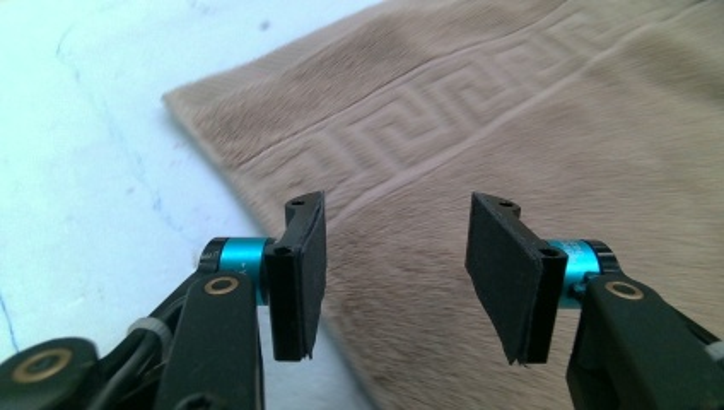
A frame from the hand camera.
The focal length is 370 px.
What's the spatial distance between the spot at pixel (248, 311) and the spot at pixel (84, 207)?
a. 3 cm
b. 1 cm
c. 5 cm
d. 11 cm
d
Of the spot at pixel (31, 43) and the spot at pixel (248, 311), which is a longer way from the camera?
a. the spot at pixel (248, 311)
b. the spot at pixel (31, 43)
b
How far from the camera would you say the spot at pixel (118, 289) is?
a. 8 cm
b. 12 cm
b
does the spot at pixel (99, 19) sit closer to the lens than the spot at pixel (84, 207) does
a. No
b. Yes
a
For this image, determine the depth of the spot at pixel (111, 310).
a. 12 cm
b. 24 cm
a
Determine whether the spot at pixel (99, 29) is located at a distance greater than 41 cm from the camera.
a. Yes
b. No
b
Distance, the spot at pixel (99, 19) to the spot at pixel (111, 310)?
a. 16 cm
b. 31 cm
c. 58 cm
a
